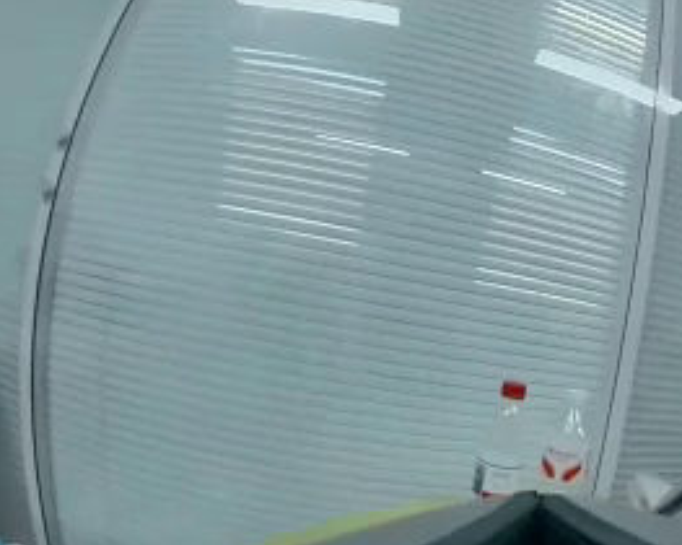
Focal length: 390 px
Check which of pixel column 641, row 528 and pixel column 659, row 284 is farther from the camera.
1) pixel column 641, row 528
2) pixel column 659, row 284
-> 2
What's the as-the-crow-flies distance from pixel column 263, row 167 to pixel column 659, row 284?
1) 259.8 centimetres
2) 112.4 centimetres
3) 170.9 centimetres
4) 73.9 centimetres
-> 4
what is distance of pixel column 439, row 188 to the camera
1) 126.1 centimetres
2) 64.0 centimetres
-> 2
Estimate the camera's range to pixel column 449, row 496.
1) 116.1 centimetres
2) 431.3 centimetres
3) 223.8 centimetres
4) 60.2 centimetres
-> 4
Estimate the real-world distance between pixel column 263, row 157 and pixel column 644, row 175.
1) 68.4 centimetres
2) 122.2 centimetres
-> 1
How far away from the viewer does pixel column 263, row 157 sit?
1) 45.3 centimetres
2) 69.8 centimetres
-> 2
